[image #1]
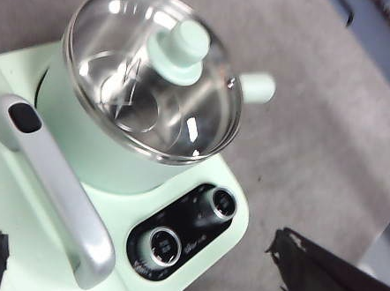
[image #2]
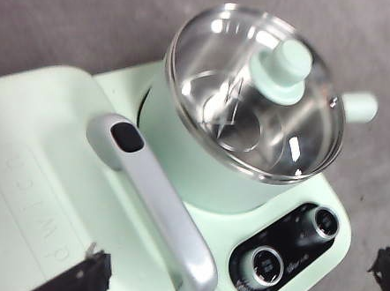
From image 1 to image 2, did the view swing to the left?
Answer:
yes
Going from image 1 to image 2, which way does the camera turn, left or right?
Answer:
left
